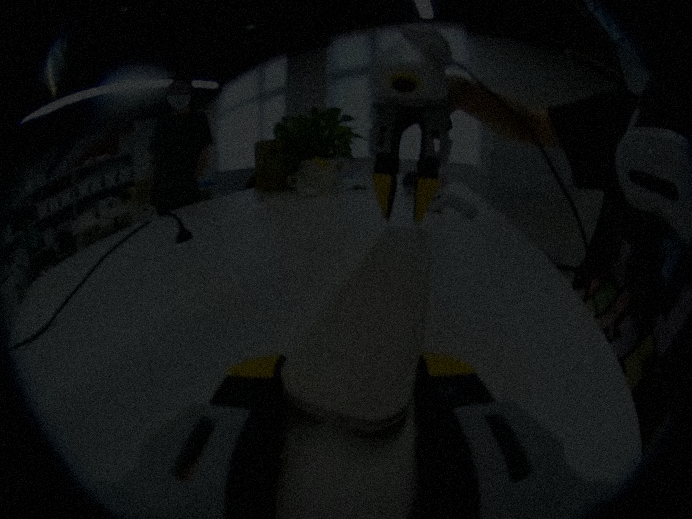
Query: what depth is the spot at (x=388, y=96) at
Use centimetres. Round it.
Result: 18cm
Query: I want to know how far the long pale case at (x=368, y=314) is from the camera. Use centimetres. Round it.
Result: 12cm
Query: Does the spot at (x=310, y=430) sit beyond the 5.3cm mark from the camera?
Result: Yes
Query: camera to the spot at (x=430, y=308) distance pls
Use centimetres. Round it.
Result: 17cm
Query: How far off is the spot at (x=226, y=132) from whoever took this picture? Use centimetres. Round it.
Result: 303cm
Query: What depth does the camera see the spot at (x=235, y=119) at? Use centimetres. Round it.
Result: 288cm
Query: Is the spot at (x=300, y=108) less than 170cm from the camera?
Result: No
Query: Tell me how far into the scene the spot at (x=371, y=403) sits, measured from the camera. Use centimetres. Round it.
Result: 7cm
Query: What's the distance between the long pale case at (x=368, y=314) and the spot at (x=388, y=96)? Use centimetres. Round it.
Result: 20cm
